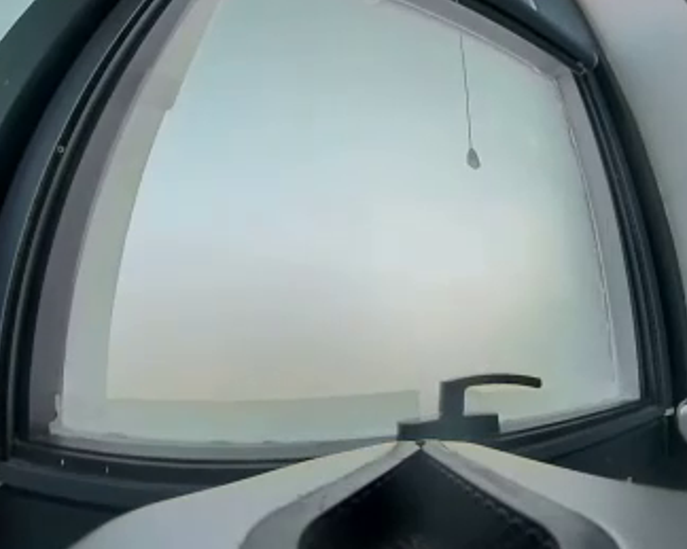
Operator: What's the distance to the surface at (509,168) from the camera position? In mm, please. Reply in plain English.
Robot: The surface at (509,168) sits about 470 mm away.
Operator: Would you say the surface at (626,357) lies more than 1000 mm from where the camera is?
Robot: no
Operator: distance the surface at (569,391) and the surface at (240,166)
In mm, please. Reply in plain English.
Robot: It comes to 536 mm.
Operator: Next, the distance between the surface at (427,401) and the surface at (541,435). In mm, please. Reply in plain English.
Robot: Somewhere around 137 mm.
